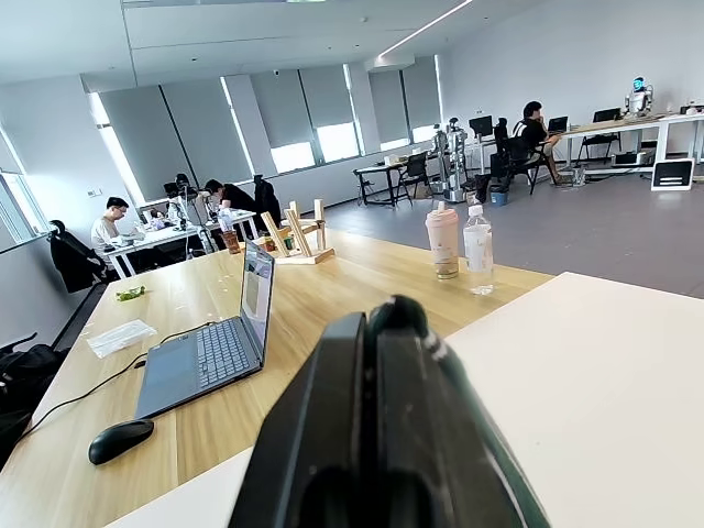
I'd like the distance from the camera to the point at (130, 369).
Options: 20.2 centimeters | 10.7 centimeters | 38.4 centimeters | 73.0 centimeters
73.0 centimeters
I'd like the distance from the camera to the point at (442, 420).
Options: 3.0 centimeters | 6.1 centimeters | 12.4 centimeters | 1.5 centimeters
6.1 centimeters
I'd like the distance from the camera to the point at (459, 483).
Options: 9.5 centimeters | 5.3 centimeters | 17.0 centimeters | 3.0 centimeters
5.3 centimeters
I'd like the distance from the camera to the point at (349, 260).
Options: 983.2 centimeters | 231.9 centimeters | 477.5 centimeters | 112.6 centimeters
112.6 centimeters
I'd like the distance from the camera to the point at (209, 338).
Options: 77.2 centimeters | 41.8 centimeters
77.2 centimeters
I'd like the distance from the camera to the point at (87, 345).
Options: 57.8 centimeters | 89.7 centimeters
89.7 centimeters
